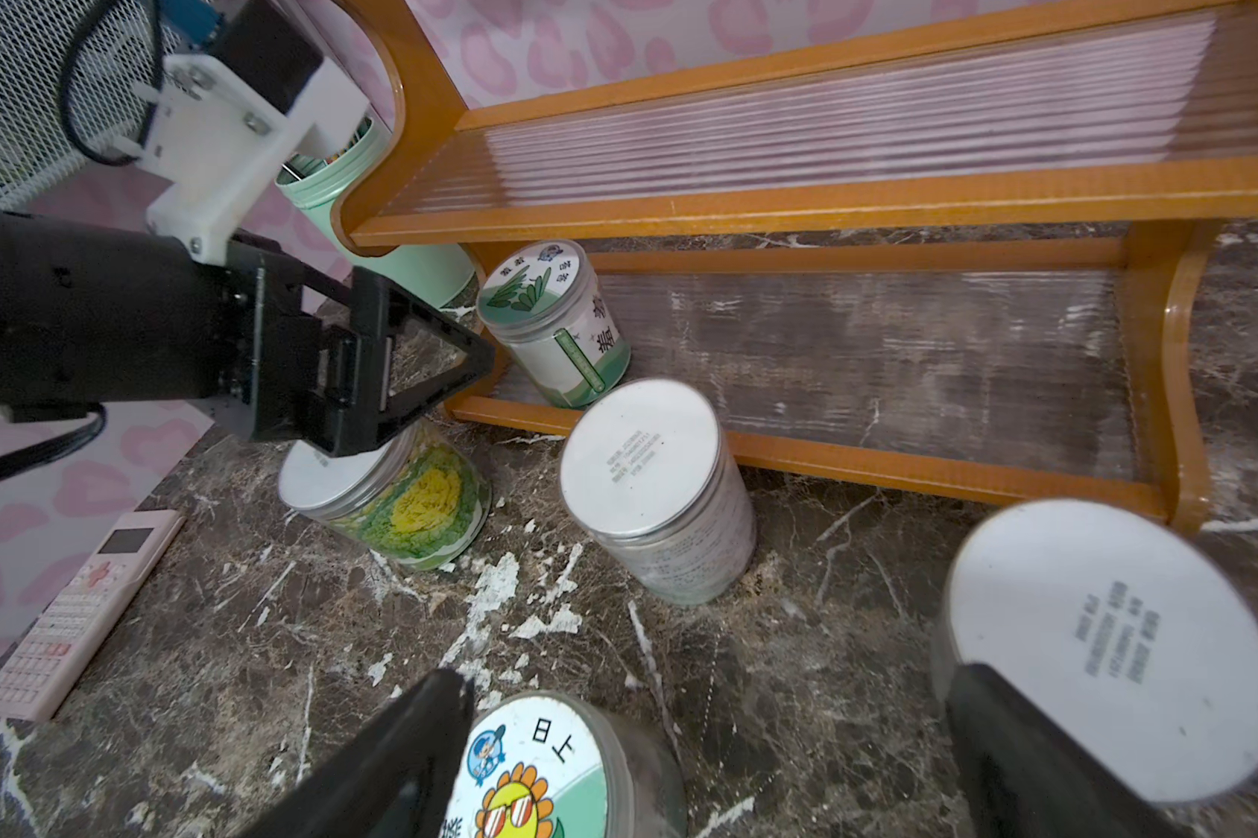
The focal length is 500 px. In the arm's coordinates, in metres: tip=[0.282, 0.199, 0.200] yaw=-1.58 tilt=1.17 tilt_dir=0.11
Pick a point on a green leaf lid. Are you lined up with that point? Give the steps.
Green leaf lid: at (545, 308)
Where the gripper would land if lowered straight down: (818, 794)
Gap right in the image ≈ -0.130 m
Gap up in the image ≈ 0.236 m
Image right, in the arm's axes = (cos(yaw), sin(yaw)) = (cos(-1.58), sin(-1.58)) = (-0.009, -1.000)
Image up, in the arm's axes = (-sin(yaw), cos(yaw)) = (1.000, -0.009)
Move = gap right * image right + gap up * image up = -0.130 * (-0.009, -1.000) + 0.236 * (1.000, -0.009) = (0.237, 0.128) m
Target = tip + move = (0.282, 0.199) + (0.237, 0.128) = (0.519, 0.327) m
Distance to move = sqrt(0.237^2 + 0.128^2) = 0.269 m
Lined up (within 0.02 m)? 0.269 >= 0.02, so no
